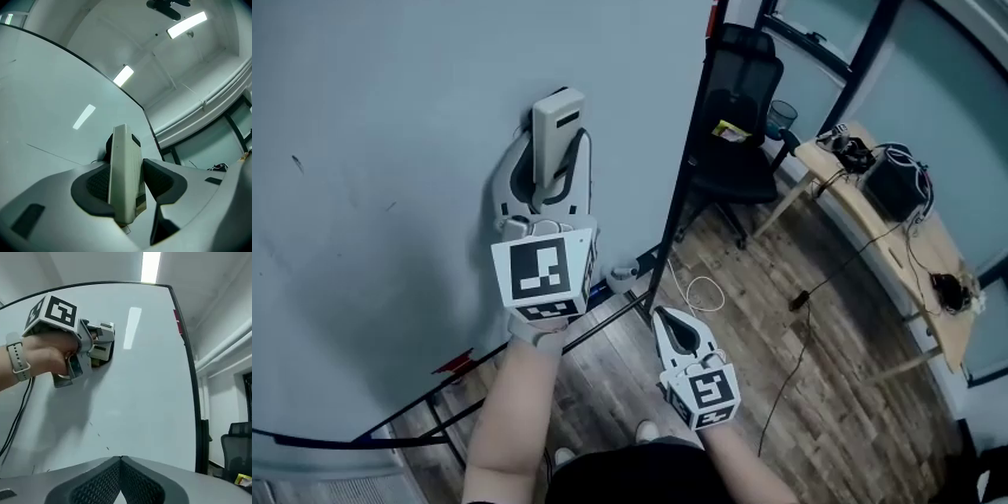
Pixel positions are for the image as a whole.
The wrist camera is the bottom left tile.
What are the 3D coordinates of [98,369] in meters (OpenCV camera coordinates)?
(-0.079, -0.026, 0.333)

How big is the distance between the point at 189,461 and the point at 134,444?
177mm

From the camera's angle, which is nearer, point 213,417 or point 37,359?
point 37,359

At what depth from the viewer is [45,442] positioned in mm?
260

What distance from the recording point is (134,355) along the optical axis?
352 millimetres

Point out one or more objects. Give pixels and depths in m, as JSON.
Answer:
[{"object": "pale watch", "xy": [17, 358], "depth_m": 0.147}]

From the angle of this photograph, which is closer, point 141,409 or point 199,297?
point 141,409

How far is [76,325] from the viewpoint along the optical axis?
0.191m

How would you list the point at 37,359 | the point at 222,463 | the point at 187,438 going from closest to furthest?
the point at 37,359
the point at 187,438
the point at 222,463

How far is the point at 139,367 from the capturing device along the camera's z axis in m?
0.342

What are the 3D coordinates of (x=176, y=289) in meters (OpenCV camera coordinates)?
(0.921, -1.663, 1.897)

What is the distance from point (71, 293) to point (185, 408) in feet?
2.008

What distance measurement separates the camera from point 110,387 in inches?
12.59

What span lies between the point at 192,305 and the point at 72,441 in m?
2.941

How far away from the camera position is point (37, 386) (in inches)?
12.06

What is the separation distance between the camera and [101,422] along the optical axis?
11.41 inches

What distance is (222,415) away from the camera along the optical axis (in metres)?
1.758

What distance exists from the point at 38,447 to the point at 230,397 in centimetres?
251.7
